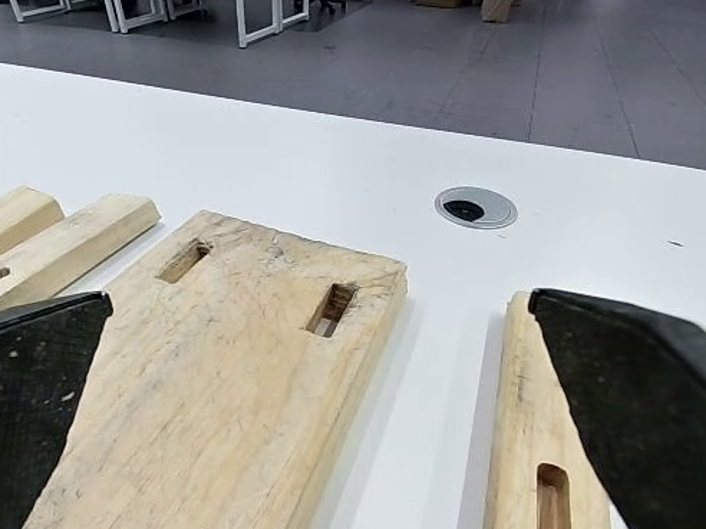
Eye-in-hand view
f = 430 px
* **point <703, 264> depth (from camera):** 11.7in
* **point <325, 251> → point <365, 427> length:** 4.0in
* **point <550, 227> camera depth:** 12.7in
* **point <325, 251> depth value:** 9.8in
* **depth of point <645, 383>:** 2.6in
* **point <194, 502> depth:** 5.5in
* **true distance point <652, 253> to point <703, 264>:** 1.2in
